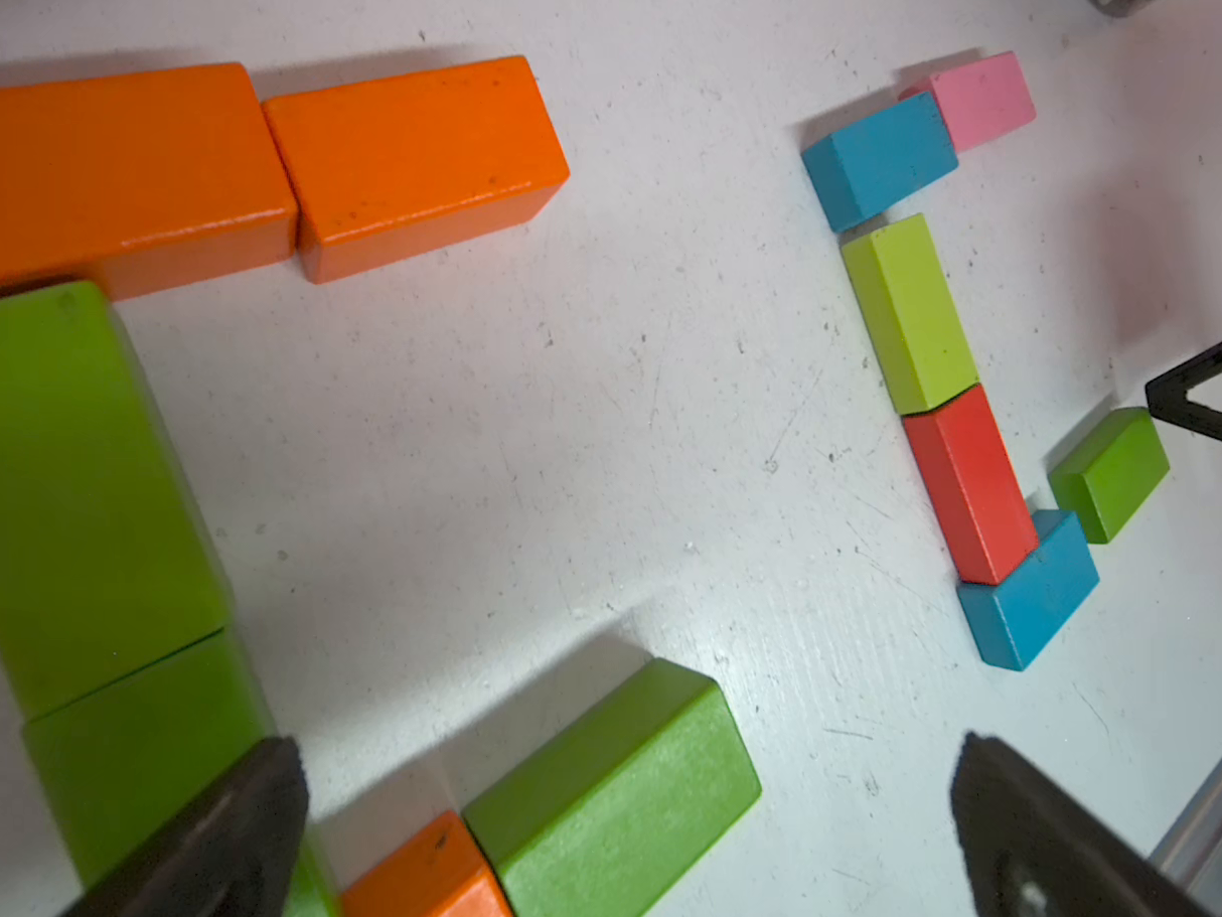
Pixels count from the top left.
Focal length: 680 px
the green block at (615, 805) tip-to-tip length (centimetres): 5.8
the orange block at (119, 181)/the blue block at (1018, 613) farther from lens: blue block
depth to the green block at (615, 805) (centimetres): 14.2
